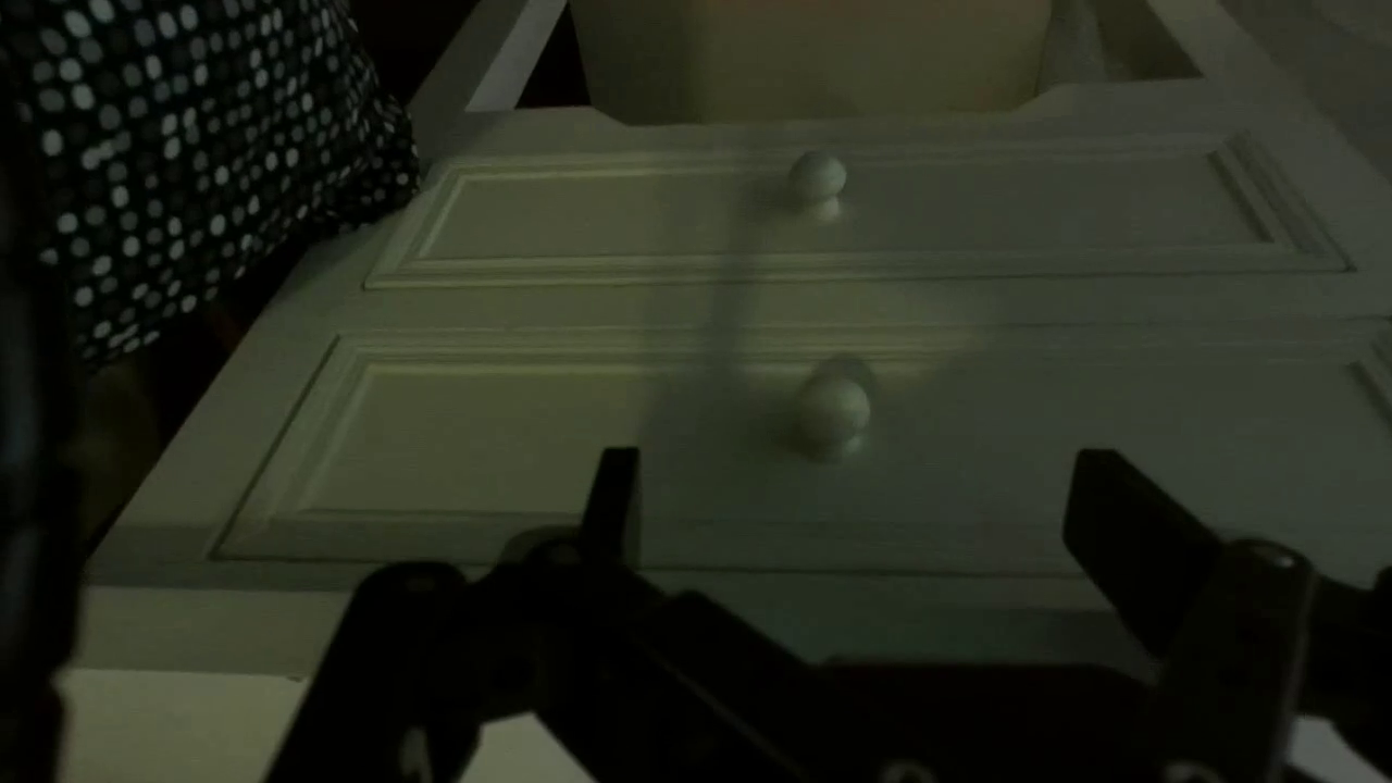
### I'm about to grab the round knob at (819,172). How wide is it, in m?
Approximately 0.019 m.

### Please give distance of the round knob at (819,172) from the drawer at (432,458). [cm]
Approximately 15.1 cm.

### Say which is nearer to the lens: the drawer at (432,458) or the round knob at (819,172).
The drawer.

